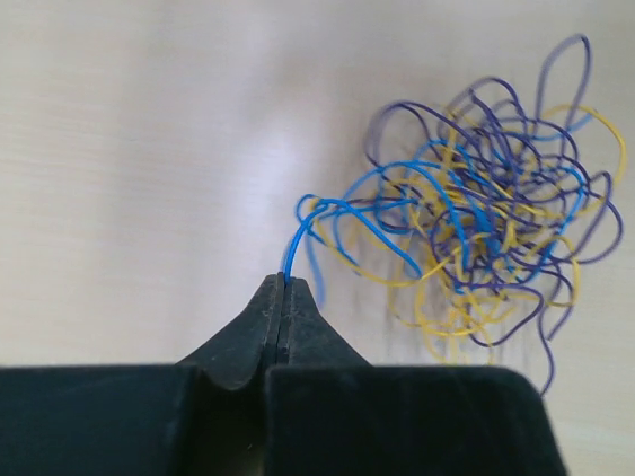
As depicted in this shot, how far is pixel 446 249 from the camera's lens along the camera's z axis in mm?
250

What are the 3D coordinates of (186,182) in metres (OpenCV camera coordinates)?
(-0.078, -0.033, 0.259)

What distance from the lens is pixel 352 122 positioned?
10.43 inches

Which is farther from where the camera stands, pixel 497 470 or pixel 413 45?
pixel 413 45

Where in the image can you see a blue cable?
(308, 220)

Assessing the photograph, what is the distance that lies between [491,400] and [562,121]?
11.07 inches

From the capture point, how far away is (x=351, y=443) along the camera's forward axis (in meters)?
0.031

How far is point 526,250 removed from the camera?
0.248 meters

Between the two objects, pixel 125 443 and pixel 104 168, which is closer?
pixel 125 443

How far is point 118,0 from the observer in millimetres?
276

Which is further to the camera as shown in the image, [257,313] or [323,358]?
[257,313]

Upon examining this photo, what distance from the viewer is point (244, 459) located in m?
0.060

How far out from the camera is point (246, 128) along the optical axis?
26.4cm

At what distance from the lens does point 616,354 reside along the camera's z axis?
24.7 cm

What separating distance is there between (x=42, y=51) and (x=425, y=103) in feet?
0.793

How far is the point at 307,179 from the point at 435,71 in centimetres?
10.4

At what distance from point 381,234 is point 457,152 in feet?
0.210

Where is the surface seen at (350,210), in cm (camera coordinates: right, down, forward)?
(1.9, -1.6, 25.4)
